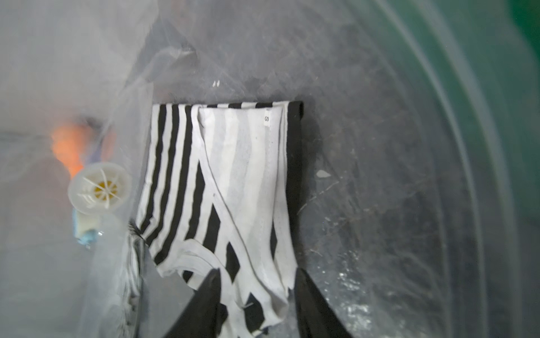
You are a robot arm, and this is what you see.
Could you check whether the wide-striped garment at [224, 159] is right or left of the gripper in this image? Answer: Left
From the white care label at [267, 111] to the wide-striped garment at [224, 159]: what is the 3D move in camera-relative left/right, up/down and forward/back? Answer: Left 3.8cm; down 3.1cm; forward 3.0cm
